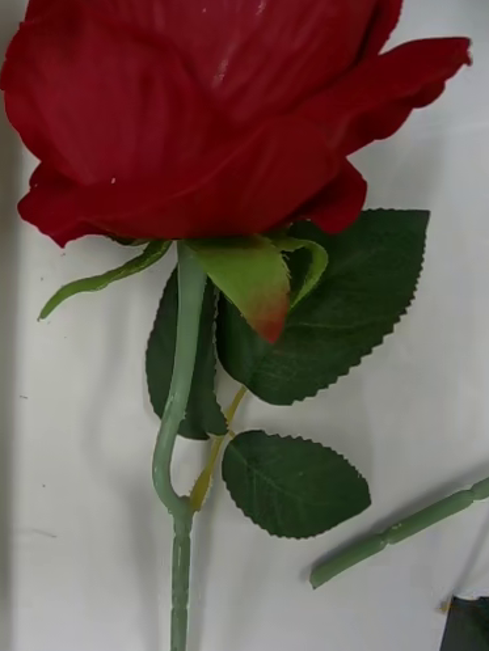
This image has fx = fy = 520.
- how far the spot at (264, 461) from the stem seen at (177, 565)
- 5.3 cm
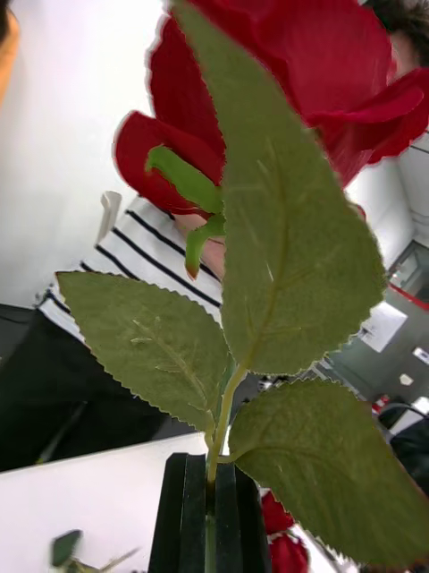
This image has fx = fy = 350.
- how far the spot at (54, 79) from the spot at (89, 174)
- 45.3 cm
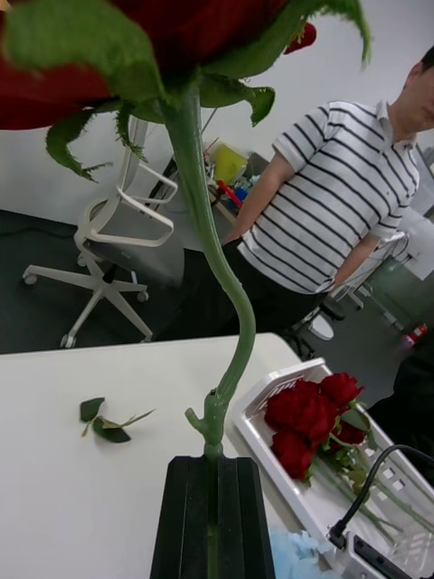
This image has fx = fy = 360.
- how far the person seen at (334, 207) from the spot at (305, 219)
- 9.3 cm
